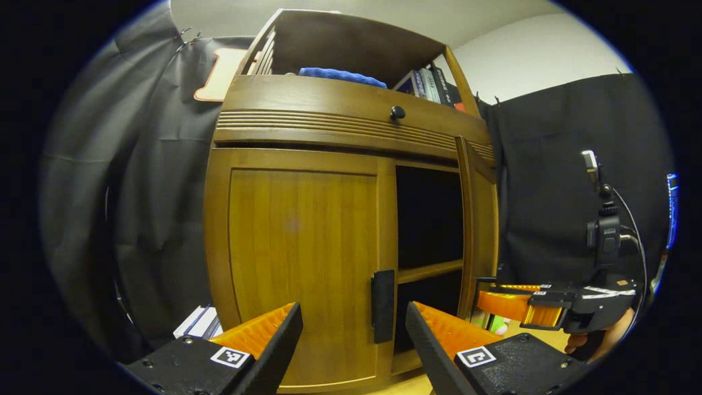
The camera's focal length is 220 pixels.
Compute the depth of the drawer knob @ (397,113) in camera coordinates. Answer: about 0.320 m
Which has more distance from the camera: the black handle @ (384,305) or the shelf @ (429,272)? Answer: the shelf
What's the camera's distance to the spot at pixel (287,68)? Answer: about 0.639 m
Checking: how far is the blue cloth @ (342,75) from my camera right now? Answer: about 0.349 m
